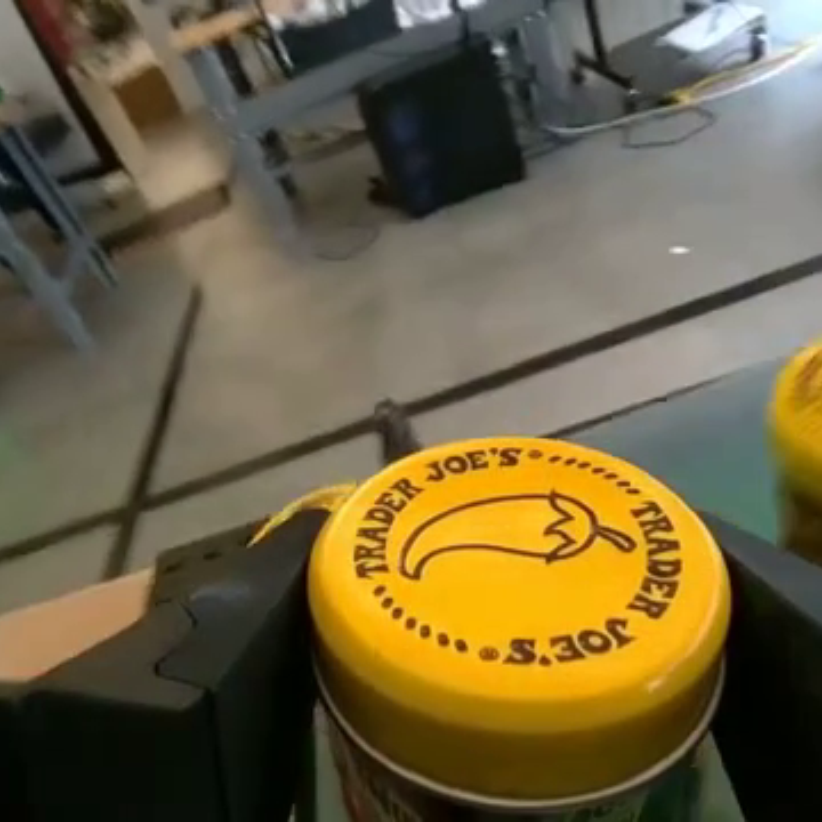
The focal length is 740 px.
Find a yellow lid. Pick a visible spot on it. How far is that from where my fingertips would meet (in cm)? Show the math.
Where the fingertips would meet: pixel (486, 547), depth ≈ 11.0 cm
Yellow lid: pixel (519, 590), depth ≈ 8.0 cm
Ahead = object depth − fingertip depth = 8.0 − 11.0 = -3.0 cm
Right of the fingertips ≈ 0.1 cm
Down from the fingertips ≈ -0.1 cm
Straight-line distance = √(ahead² + right² + down²) = √((-3.0)² + 0.1² + (-0.1)²) = 3.0 cm
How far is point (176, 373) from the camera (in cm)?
234.1
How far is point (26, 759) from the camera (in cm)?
3.6
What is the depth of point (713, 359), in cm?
155.8
